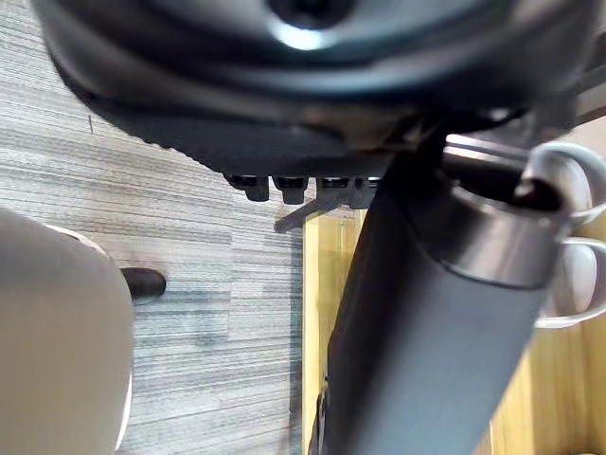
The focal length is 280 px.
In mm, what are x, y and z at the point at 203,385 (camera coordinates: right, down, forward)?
(-214, 272, 542)

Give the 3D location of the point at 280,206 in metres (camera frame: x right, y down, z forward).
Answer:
(-0.080, -0.085, 0.652)

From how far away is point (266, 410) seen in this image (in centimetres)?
59.7

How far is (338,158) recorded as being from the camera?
0.059m

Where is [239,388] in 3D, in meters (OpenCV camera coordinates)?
(-0.154, 0.293, 0.574)

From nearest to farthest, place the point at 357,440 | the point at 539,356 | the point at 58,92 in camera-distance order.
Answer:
the point at 357,440
the point at 539,356
the point at 58,92

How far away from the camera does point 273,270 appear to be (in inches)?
24.77

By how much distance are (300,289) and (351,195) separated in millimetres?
574

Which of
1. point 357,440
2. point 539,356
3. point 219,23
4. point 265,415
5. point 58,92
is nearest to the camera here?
point 219,23

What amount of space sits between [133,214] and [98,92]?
549 millimetres

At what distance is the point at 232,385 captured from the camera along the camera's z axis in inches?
22.35

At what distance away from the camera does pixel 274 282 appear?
2.061 ft

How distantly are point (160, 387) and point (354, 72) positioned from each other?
617 millimetres

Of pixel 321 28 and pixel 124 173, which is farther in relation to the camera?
pixel 124 173

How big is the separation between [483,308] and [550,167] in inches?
12.64

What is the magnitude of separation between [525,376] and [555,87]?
0.313 meters

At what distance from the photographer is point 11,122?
0.435 m

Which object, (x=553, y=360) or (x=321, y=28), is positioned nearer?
(x=321, y=28)

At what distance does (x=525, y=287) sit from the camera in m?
0.038

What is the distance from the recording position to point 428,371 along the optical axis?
0.148ft

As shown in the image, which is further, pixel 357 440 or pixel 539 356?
pixel 539 356

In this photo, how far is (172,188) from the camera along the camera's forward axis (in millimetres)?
541

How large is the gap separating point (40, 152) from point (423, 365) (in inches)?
25.03
